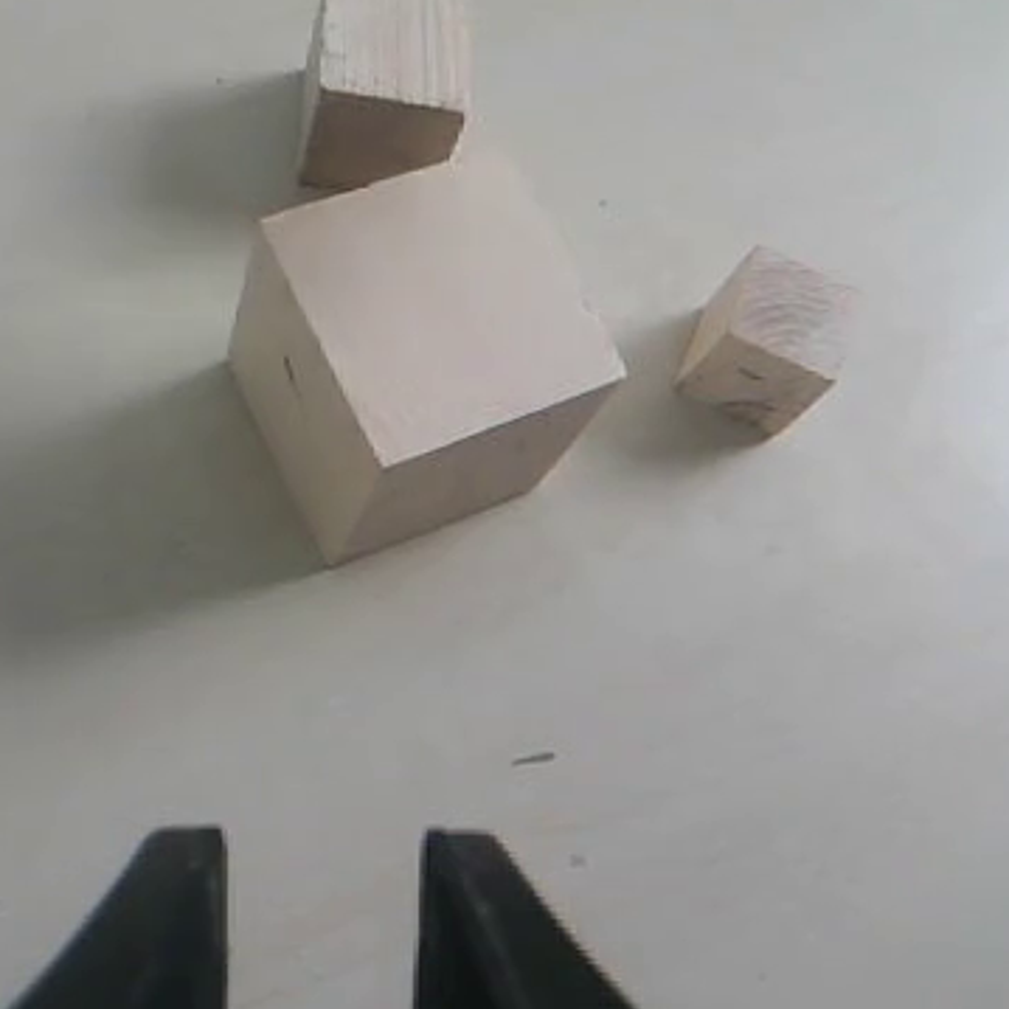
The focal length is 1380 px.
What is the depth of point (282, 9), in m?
0.509
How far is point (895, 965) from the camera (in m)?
0.417
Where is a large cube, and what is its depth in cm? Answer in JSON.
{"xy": [420, 352], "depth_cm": 37.3}
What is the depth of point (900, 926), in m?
0.421
